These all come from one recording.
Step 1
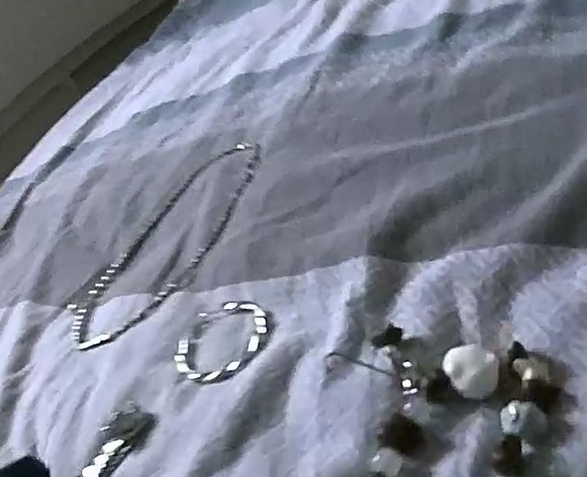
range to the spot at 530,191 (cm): 18
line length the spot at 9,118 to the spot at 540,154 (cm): 153
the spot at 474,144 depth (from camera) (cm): 22
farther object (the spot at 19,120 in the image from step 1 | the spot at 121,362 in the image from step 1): spot at 19,120 in the image from step 1
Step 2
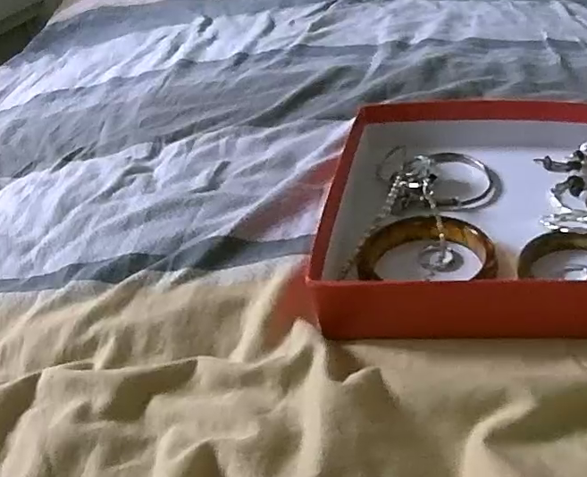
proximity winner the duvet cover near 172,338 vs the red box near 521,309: red box
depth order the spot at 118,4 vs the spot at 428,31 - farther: spot at 118,4
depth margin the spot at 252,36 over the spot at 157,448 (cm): 56
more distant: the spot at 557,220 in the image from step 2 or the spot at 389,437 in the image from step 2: spot at 557,220 in the image from step 2
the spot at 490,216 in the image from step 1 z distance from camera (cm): 18
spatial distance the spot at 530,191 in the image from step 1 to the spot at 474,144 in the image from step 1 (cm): 4
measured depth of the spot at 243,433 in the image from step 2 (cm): 21
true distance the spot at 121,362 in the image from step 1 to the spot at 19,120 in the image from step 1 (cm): 144
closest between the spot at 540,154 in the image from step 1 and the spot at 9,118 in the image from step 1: spot at 540,154 in the image from step 1
